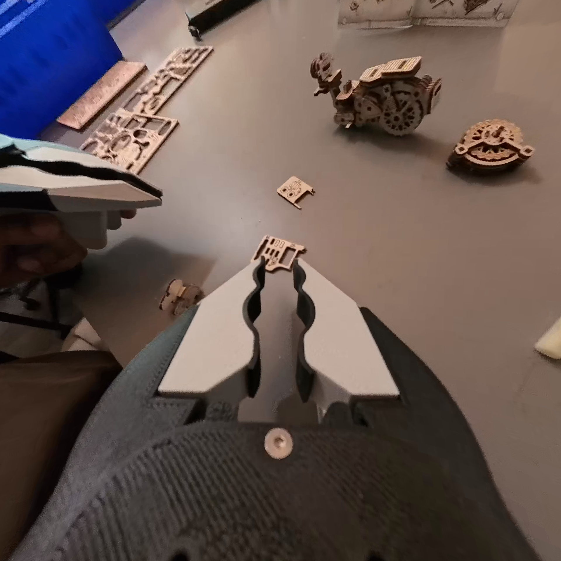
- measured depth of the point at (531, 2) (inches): 9
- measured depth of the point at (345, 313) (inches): 4
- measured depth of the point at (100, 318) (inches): 8
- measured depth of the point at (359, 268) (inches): 7
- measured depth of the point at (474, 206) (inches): 6
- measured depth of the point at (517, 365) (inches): 5
